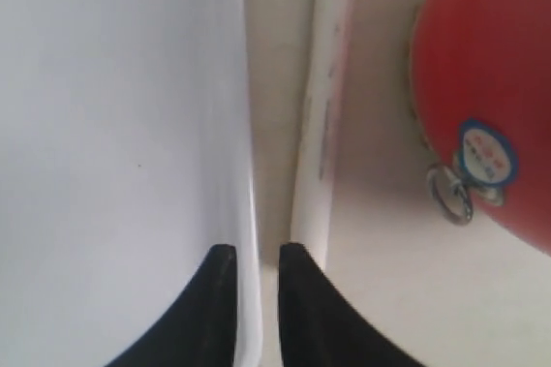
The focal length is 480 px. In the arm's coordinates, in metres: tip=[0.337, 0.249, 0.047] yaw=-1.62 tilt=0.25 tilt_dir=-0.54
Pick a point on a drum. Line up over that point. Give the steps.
Drum: at (498, 80)
Going straight down, the gripper lands at: (236, 216)
Gap right in the image ≈ 0.058 m
Gap up in the image ≈ 0.051 m
Image right, in the arm's axes = (cos(yaw), sin(yaw)) = (cos(-1.62), sin(-1.62)) = (-0.049, -0.999)
Image up, in the arm's axes = (-sin(yaw), cos(yaw)) = (0.999, -0.049)
Move = gap right × image right + gap up × image up = 0.058 × (-0.049, -0.999) + 0.051 × (0.999, -0.049) = (0.048, -0.060) m
Goal = tip + move = (0.337, 0.249) + (0.048, -0.060) = (0.385, 0.189) m
Length of the move = √(0.048² + (-0.060)²) = 0.077 m
Already lined up (within 0.02 m)? 0.077 ≥ 0.02, so no
